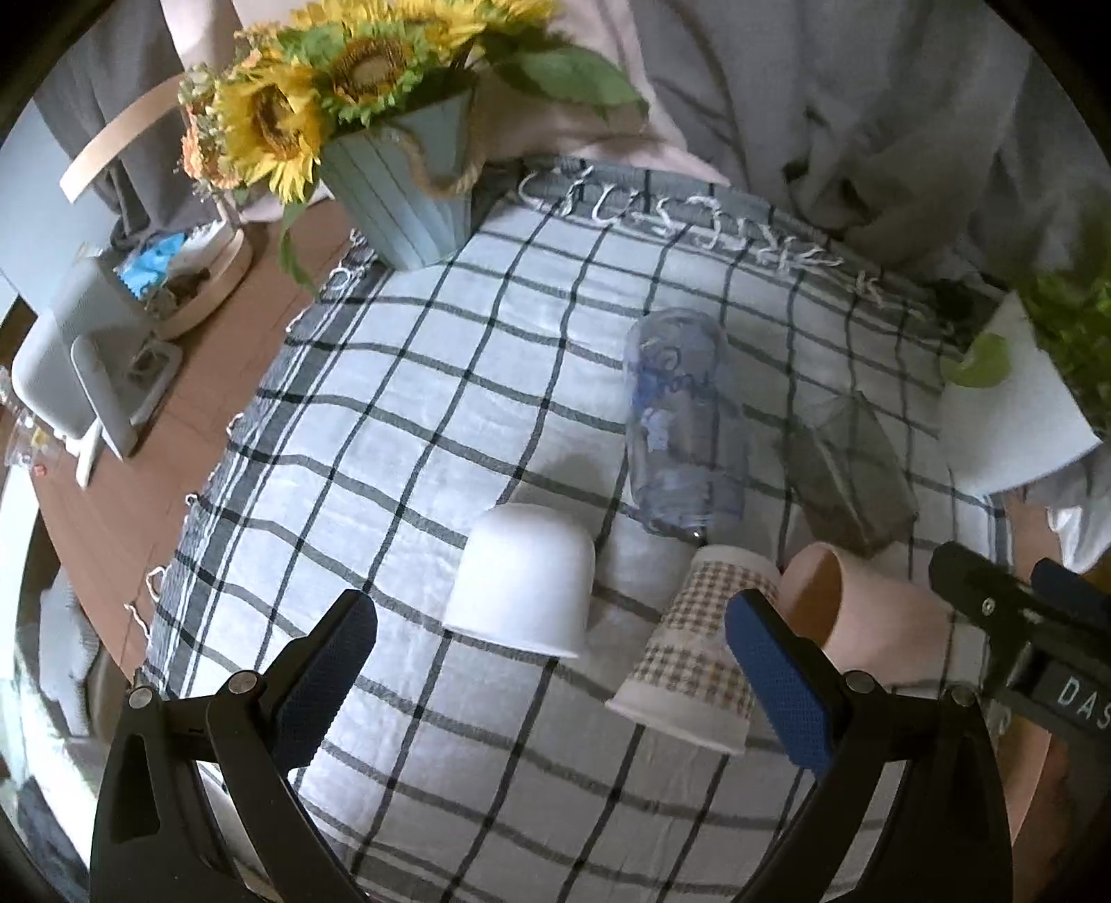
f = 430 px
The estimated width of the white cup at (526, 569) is 0.062 metres.
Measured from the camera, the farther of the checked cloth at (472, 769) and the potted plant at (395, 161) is the potted plant.
